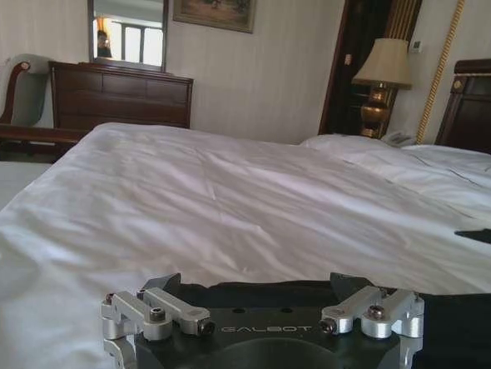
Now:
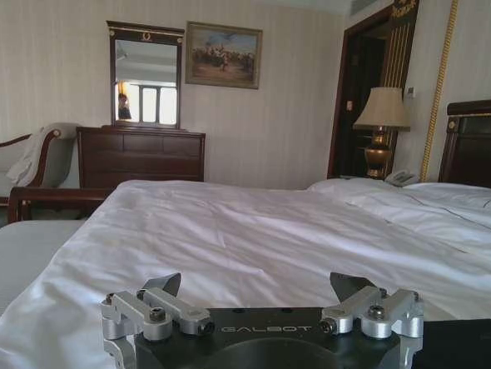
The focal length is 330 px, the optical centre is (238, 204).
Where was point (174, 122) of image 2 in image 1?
[159, 64]
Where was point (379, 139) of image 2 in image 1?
[378, 96]
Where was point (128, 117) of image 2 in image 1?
[108, 55]
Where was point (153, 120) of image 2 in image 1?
[136, 60]
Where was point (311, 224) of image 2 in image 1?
[310, 179]
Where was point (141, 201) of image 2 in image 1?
[119, 145]
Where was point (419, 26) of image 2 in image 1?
out of view
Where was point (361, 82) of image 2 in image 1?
[362, 35]
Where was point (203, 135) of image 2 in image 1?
[191, 80]
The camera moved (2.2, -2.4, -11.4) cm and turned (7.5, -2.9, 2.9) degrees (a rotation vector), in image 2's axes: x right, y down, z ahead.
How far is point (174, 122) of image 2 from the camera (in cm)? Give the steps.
In image 1: (159, 64)
Lens distortion: small
Corrected for the turn = (159, 64) rotated by (-7.5, 2.9, -2.9) degrees = (174, 117)
Parallax in y = 117 - 122 = -5 px, too small to triangulate
Estimated depth ≈ 344.9 cm
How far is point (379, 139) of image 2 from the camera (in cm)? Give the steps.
In image 1: (378, 96)
Lens distortion: small
Corrected for the turn = (378, 96) rotated by (-7.5, 2.9, -2.9) degrees = (388, 133)
Parallax in x = 388 - 379 = 9 px, too small to triangulate
Estimated depth ≈ 266.6 cm
